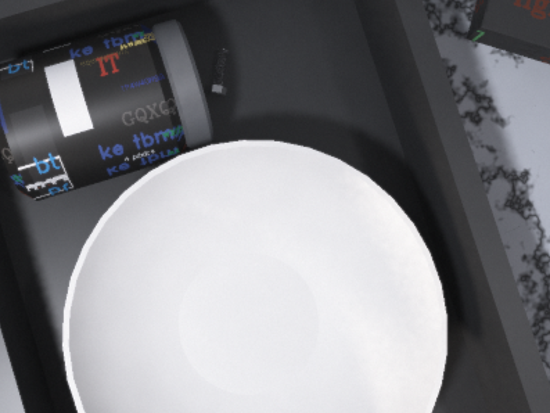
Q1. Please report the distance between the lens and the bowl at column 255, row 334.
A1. 48.4 cm.

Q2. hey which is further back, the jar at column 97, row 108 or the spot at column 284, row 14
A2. The spot at column 284, row 14.

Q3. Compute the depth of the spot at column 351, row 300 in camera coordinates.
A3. 48.4 cm.

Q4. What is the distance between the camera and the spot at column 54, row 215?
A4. 48.1 cm.

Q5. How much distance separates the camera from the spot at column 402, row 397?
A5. 45.3 cm.

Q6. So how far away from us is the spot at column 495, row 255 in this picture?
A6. 43.1 cm.

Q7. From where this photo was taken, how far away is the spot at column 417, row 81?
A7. 43.9 cm.

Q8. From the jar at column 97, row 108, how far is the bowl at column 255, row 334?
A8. 15.9 cm.

